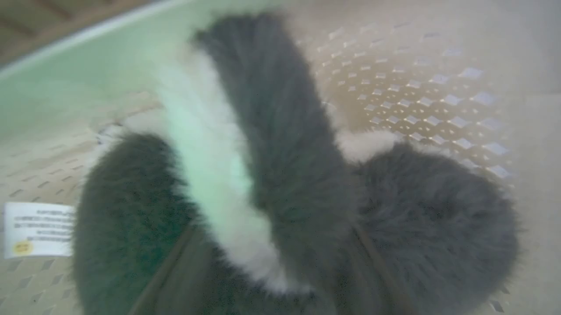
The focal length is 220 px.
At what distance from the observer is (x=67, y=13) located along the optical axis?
0.494 ft

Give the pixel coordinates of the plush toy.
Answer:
[284,145]

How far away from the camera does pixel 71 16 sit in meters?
0.15

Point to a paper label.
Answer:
(39, 230)
